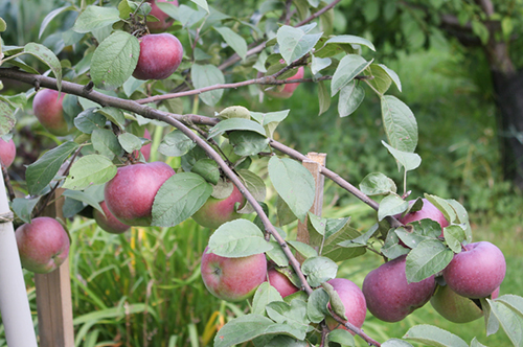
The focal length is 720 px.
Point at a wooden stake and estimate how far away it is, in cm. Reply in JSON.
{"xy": [318, 192], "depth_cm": 94.0}
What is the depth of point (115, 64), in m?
0.81
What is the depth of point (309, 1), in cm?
120.5
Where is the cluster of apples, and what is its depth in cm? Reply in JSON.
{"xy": [444, 297], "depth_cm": 83.0}
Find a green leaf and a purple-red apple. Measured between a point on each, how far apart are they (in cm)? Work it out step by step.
Green leaf: pixel (237, 239), depth ≈ 72.9 cm
Purple-red apple: pixel (394, 292), depth ≈ 79.5 cm
Difference across the image ≈ 18.4 cm
Depth difference = 79.5 - 72.9 = 6.6 cm
Total distance = √(difference across the image² + depth difference²) = √(18.4² + 6.6²) = 19.5 cm
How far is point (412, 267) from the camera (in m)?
0.74
